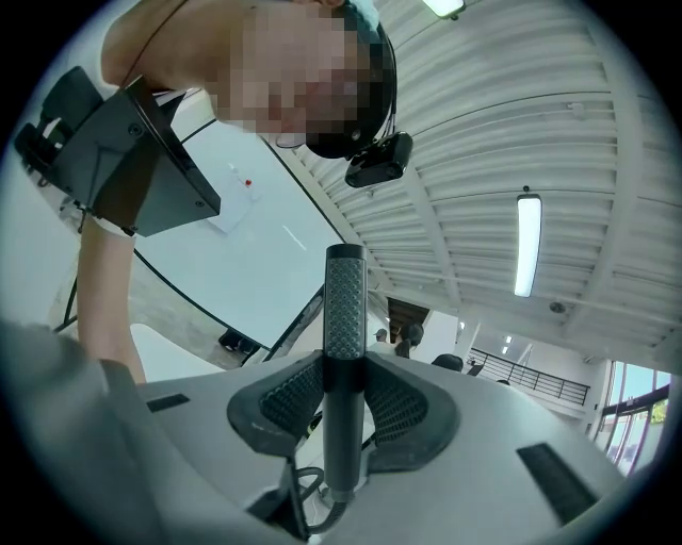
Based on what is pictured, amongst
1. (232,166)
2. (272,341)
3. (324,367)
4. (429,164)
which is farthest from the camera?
(429,164)

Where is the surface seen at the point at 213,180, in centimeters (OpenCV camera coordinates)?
(-65.0, -46.7, 59.7)

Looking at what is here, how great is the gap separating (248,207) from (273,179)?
0.686 feet

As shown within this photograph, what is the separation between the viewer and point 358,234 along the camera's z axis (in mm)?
3150

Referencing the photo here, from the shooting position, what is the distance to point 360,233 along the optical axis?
10.015 feet

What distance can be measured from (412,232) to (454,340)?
2340 mm

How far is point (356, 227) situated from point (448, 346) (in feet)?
9.748

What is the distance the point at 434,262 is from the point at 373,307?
2.573m

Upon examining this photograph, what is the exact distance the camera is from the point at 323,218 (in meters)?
1.001

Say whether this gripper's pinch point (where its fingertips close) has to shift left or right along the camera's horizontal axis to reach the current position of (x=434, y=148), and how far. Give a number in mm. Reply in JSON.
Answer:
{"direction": "right", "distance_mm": 805}

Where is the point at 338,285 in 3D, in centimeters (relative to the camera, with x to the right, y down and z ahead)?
(-0.4, 0.7, 9.9)

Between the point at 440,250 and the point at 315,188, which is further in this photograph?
the point at 315,188

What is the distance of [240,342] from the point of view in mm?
1957

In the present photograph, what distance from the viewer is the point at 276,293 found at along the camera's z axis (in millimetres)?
910

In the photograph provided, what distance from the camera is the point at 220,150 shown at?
574mm

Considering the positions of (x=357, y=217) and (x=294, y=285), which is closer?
(x=294, y=285)

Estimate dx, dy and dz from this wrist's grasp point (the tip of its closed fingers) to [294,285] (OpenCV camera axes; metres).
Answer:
(-0.304, 0.019, 0.864)

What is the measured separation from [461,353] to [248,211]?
3123mm

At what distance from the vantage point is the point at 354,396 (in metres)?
0.095

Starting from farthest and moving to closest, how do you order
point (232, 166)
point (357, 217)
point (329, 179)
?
point (357, 217) > point (329, 179) > point (232, 166)

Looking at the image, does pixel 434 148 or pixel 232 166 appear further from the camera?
pixel 434 148

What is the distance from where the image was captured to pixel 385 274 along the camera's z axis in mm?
3700

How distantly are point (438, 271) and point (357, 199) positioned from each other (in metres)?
1.757

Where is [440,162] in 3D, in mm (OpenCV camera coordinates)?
(883, -1033, 1169)

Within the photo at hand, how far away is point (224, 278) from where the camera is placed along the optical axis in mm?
722

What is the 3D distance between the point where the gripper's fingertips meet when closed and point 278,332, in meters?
1.000

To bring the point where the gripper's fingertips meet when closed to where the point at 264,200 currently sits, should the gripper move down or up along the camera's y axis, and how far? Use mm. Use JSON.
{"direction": "up", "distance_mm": 453}
